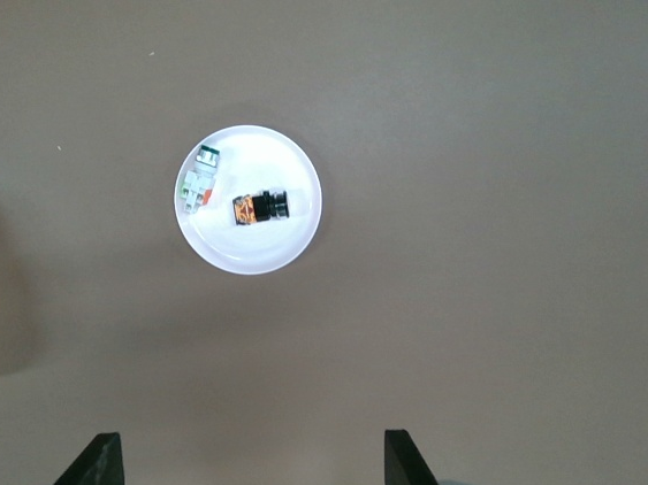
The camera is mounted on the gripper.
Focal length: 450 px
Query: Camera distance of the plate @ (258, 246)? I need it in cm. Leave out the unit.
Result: 58.2
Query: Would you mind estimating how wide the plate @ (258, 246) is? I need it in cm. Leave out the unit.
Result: 18.3
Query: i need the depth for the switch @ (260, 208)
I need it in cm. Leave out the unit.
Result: 54.5
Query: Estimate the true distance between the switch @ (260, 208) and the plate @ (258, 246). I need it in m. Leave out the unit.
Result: 0.058
